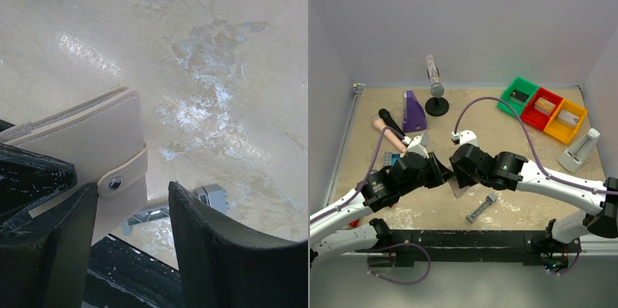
Q: lateral offset of the snap strap @ column 123, row 180 from the end effector's fingertips. In cm, please. Return JSON. Use signs: + is right. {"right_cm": -0.5}
How far forward must the end effector still travel before its fingertips come level with the snap strap @ column 123, row 180 in cm? Return JSON. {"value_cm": 0.7}
